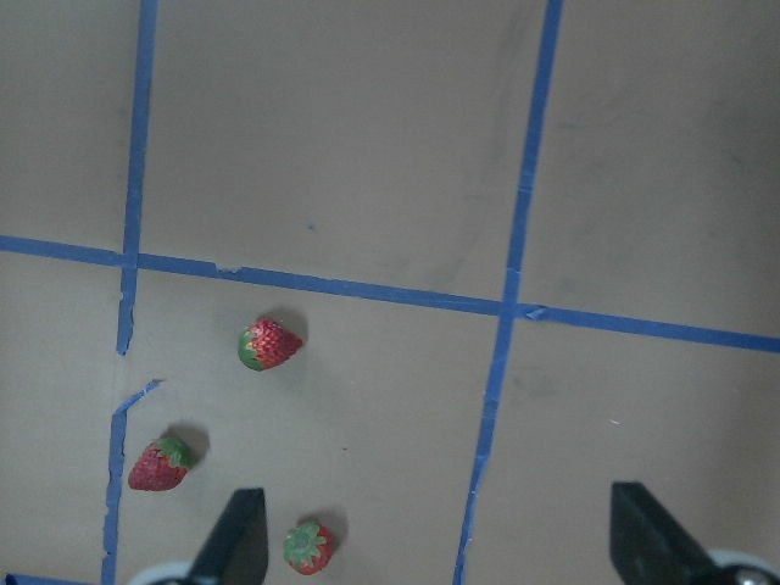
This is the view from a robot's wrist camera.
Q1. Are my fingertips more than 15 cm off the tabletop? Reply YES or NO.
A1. YES

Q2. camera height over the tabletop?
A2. approx. 36.0 cm

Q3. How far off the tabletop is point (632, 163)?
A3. approx. 0.0 cm

